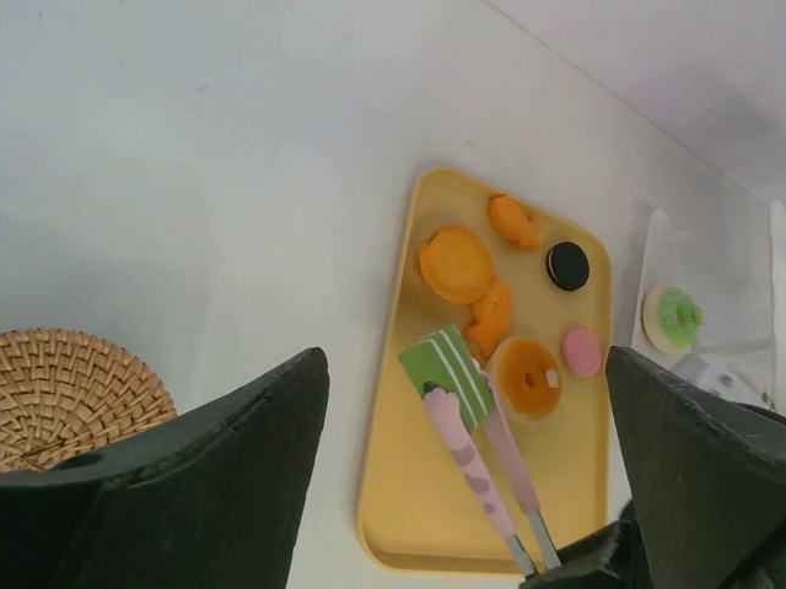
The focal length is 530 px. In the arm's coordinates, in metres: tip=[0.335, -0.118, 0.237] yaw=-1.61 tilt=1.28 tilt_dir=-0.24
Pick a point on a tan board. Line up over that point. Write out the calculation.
Tan board: at (425, 530)
Where the gripper would land: (268, 425)
Offset right in the picture ≈ 0.113 m
Offset up in the picture ≈ -0.066 m
Picture right, in the arm's axes = (cos(yaw), sin(yaw)) = (cos(-1.61), sin(-1.61)) = (-0.039, -0.999)
Picture up, in the arm's axes = (-sin(yaw), cos(yaw)) = (0.999, -0.039)
Move = offset right × picture right + offset up × picture up = 0.113 × (-0.039, -0.999) + (-0.066) × (0.999, -0.039) = (-0.070, -0.110) m
Goal = tip + move = (0.335, -0.118) + (-0.070, -0.110) = (0.265, -0.228) m
Distance to move = √((-0.070)² + (-0.110)²) = 0.130 m
Lined up before moving (within 0.02 m)? 0.130 ≥ 0.02, so no
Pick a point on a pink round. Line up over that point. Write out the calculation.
Pink round: at (580, 346)
Where the gripper would land: (268, 425)
Offset right in the picture ≈ 0.265 m
Offset up in the picture ≈ 0.084 m
Picture right, in the arm's axes = (cos(yaw), sin(yaw)) = (cos(-1.61), sin(-1.61)) = (-0.039, -0.999)
Picture up, in the arm's axes = (-sin(yaw), cos(yaw)) = (0.999, -0.039)
Move = offset right × picture right + offset up × picture up = 0.265 × (-0.039, -0.999) + 0.084 × (0.999, -0.039) = (0.074, -0.268) m
Goal = tip + move = (0.335, -0.118) + (0.074, -0.268) = (0.409, -0.386) m
Distance to move = √(0.074² + (-0.268)²) = 0.278 m
Lined up before moving (within 0.02 m)? 0.278 ≥ 0.02, so no
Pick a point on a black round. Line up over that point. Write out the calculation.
Black round: at (566, 258)
Where the gripper would land: (268, 425)
Offset right in the picture ≈ 0.249 m
Offset up in the picture ≈ 0.166 m
Picture right, in the arm's axes = (cos(yaw), sin(yaw)) = (cos(-1.61), sin(-1.61)) = (-0.039, -0.999)
Picture up, in the arm's axes = (-sin(yaw), cos(yaw)) = (0.999, -0.039)
Move = offset right × picture right + offset up × picture up = 0.249 × (-0.039, -0.999) + 0.166 × (0.999, -0.039) = (0.156, -0.255) m
Goal = tip + move = (0.335, -0.118) + (0.156, -0.255) = (0.491, -0.373) m
Distance to move = √(0.156² + (-0.255)²) = 0.299 m
Lined up before moving (within 0.02 m)? 0.299 ≥ 0.02, so no
